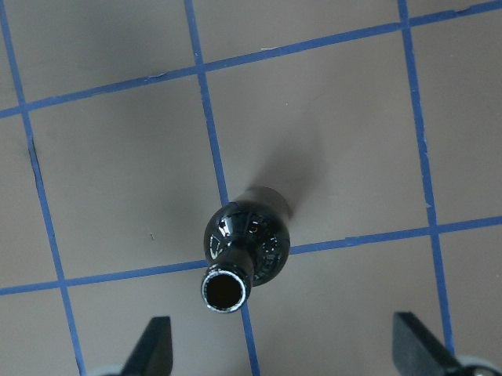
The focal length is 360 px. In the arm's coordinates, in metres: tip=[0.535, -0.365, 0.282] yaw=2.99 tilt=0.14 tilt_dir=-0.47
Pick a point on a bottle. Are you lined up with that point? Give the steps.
Bottle: pixel (246, 236)
Spot straight below the gripper: (290, 251)
Offset right in the picture ≈ -0.033 m
Offset up in the picture ≈ 0.016 m
Picture right, in the arm's axes = (cos(yaw), sin(yaw)) = (cos(2.99), sin(2.99)) = (-0.989, 0.151)
Picture up, in the arm's axes = (-sin(yaw), cos(yaw)) = (-0.151, -0.989)
Move = offset right × picture right + offset up × picture up = -0.033 × (-0.989, 0.151) + 0.016 × (-0.151, -0.989) = (0.030, -0.021) m
New position = tip + move = (0.535, -0.365) + (0.030, -0.021) = (0.565, -0.386) m
Length of the move = √(0.030² + (-0.021)²) = 0.037 m
Lined up (within 0.02 m)? 0.037 ≥ 0.02, so no
